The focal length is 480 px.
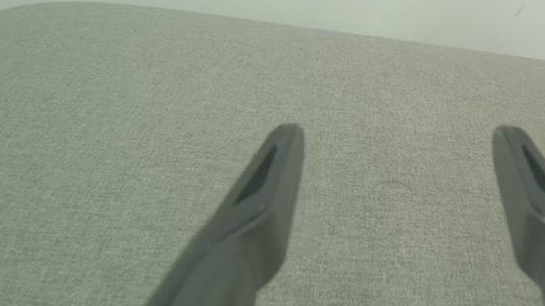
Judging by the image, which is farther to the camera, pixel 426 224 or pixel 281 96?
pixel 281 96

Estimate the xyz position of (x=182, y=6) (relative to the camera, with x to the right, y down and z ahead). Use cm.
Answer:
(-11.9, -20.2, 67.5)

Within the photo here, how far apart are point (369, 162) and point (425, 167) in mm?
34

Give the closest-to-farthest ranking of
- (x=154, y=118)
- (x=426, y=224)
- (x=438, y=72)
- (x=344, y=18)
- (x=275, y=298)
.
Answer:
1. (x=275, y=298)
2. (x=426, y=224)
3. (x=154, y=118)
4. (x=438, y=72)
5. (x=344, y=18)

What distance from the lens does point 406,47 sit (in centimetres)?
43.7

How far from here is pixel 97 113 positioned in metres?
0.324

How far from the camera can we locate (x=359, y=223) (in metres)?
0.244

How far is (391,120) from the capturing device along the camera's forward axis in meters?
0.315

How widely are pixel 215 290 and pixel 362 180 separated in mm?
203

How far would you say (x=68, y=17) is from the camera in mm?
465

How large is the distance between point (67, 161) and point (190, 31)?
19.3cm

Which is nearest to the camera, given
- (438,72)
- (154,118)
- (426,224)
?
(426,224)

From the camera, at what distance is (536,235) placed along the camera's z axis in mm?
72

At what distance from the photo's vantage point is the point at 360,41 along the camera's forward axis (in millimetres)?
441

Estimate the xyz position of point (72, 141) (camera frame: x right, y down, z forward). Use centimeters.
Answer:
(-11.2, -0.7, 30.1)

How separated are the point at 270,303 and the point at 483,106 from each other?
0.737 feet

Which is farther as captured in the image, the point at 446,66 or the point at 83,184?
the point at 446,66

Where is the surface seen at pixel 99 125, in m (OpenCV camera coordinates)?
(-0.102, -0.018, 0.314)

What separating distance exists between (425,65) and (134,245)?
27.9 centimetres

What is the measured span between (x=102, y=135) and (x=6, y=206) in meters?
0.063

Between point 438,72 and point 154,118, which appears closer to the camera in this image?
point 154,118

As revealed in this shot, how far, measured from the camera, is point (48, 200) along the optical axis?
10.46 inches

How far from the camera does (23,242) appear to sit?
0.246m
